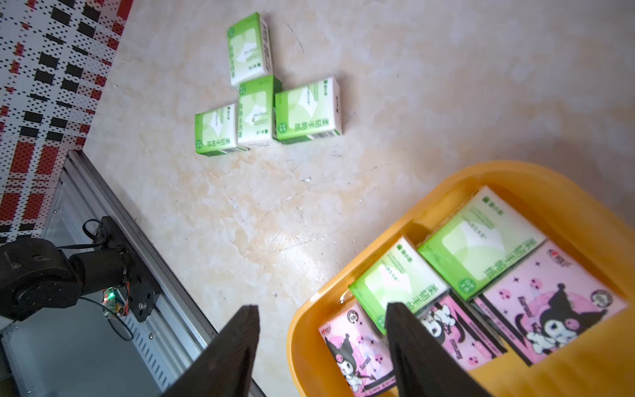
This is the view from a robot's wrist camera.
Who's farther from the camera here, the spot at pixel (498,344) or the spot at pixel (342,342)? spot at pixel (342,342)
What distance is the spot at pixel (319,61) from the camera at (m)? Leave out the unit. 0.269
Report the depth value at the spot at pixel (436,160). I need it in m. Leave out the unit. 0.215
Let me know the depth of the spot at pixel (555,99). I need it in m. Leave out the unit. 0.182
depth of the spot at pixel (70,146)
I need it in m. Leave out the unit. 0.509
